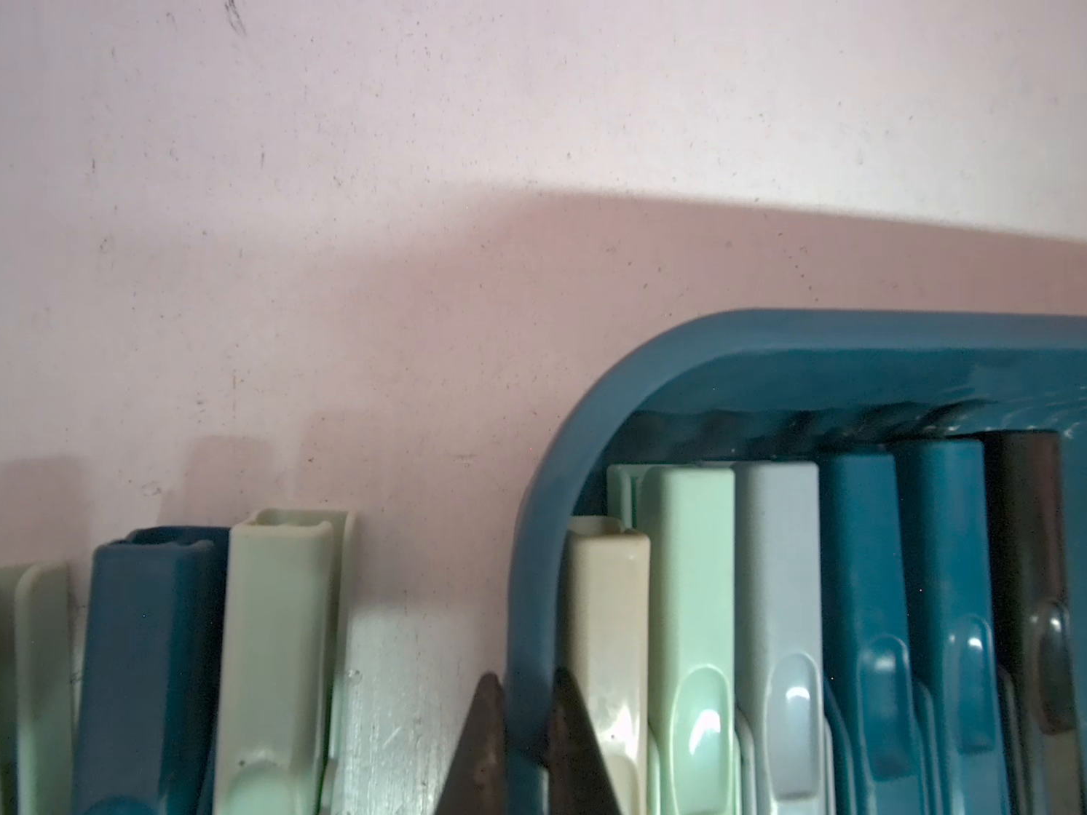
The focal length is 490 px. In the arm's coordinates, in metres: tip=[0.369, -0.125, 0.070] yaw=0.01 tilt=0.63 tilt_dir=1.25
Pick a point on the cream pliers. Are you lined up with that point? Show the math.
Cream pliers: pixel (608, 643)
Spot straight below the gripper: (510, 706)
Error right in the image ~ 0.027 m
Error up in the image ~ 0.006 m
Image right, in the arm's axes = (cos(yaw), sin(yaw)) = (cos(0.01), sin(0.01)) = (1.000, 0.010)
Image up, in the arm's axes = (-sin(yaw), cos(yaw)) = (-0.010, 1.000)
Move = error right * image right + error up * image up = 0.027 * (1.000, 0.010) + 0.006 * (-0.010, 1.000) = (0.027, 0.006) m
New position = tip + move = (0.369, -0.125) + (0.027, 0.006) = (0.396, -0.119) m
Length of the move = sqrt(0.027**2 + 0.006**2) = 0.028 m
Lined up (within 0.02 m)? 0.028 >= 0.02, so no
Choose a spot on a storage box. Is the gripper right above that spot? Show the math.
Storage box: pixel (587, 436)
Spot straight below the gripper: (510, 706)
Error right in the image ~ 0.010 m
Error up in the image ~ 0.048 m
Image right, in the arm's axes = (cos(yaw), sin(yaw)) = (cos(0.01), sin(0.01)) = (1.000, 0.010)
Image up, in the arm's axes = (-sin(yaw), cos(yaw)) = (-0.010, 1.000)
Move = error right * image right + error up * image up = 0.010 * (1.000, 0.010) + 0.048 * (-0.010, 1.000) = (0.010, 0.048) m
New position = tip + move = (0.369, -0.125) + (0.010, 0.048) = (0.379, -0.077) m
Length of the move = sqrt(0.010**2 + 0.048**2) = 0.049 m
Lined up (within 0.02 m)? 0.049 >= 0.02, so no
